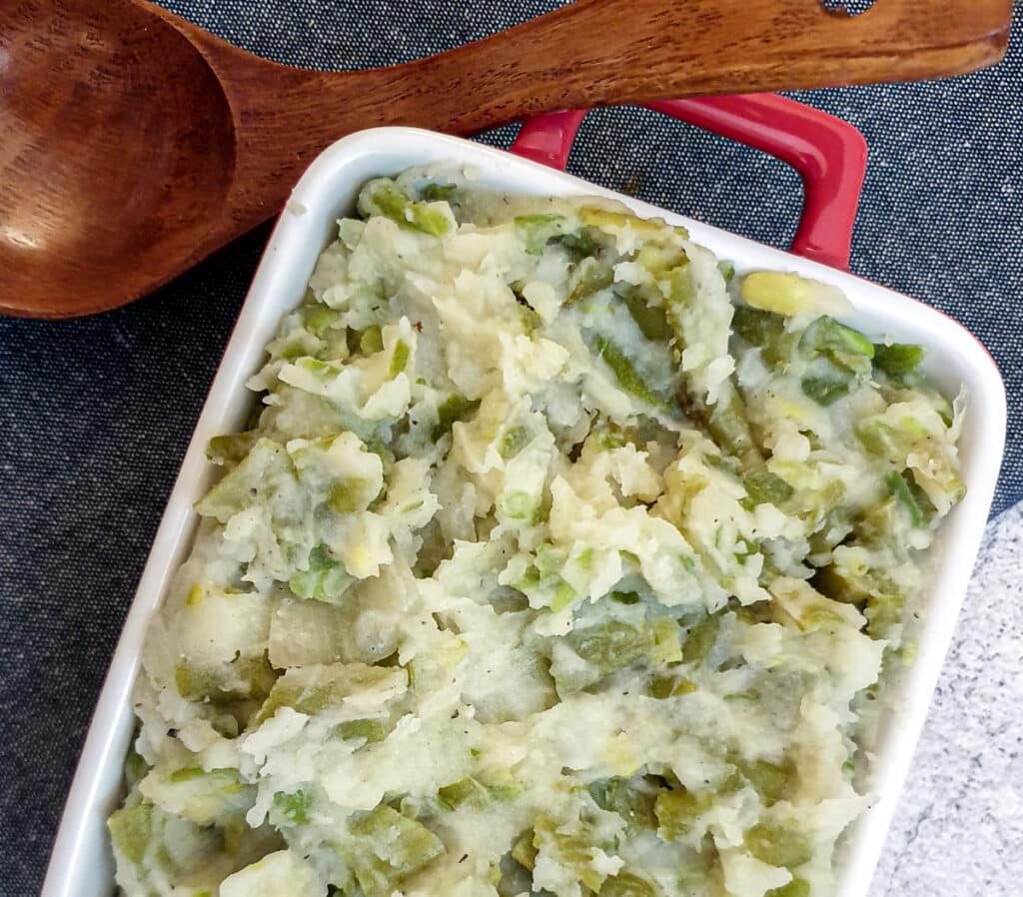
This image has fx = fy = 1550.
How long is the green bean piece at pixel <403, 209> at its longest point? Answer in metres. Leave out the unit.
0.02
From where this photo was taken, how far away is the green bean piece at pixel <403, 209>? Answer in metres. Leave out the unit.
0.34
